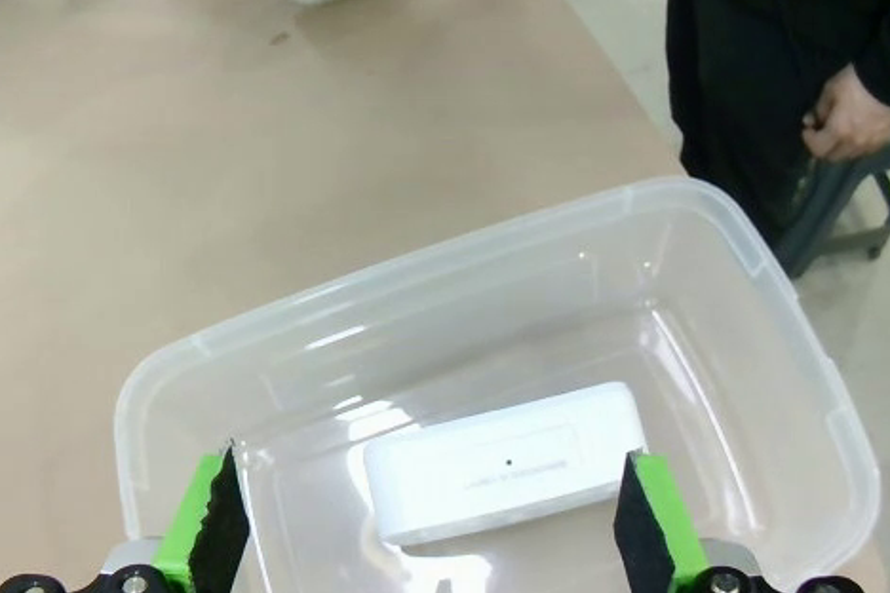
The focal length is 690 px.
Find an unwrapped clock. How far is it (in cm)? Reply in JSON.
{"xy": [508, 487], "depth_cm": 30.1}
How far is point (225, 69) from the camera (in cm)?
56.2
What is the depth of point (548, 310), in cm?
38.8
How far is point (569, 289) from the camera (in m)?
0.376
